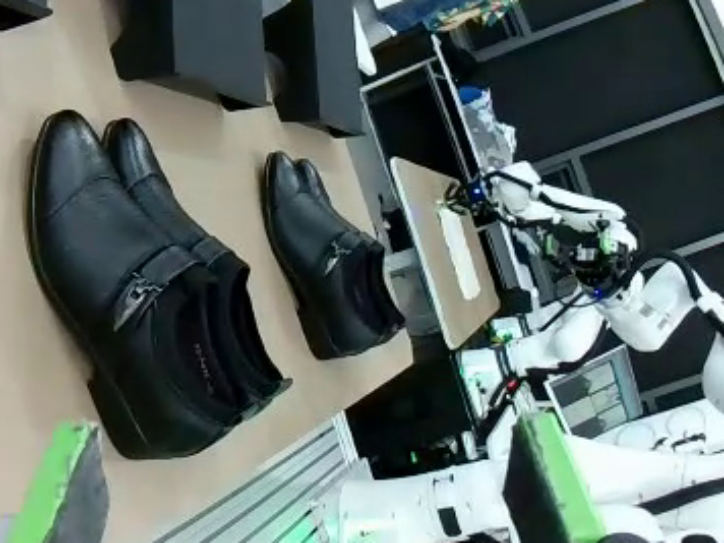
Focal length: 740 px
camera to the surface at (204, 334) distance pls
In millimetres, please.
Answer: 520
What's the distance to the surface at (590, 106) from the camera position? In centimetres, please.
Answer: 451.8
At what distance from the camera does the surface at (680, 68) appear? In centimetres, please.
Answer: 428.5
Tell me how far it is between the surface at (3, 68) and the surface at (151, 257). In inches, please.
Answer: 7.7
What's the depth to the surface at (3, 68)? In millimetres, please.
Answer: 508
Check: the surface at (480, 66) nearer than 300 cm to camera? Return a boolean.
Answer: False
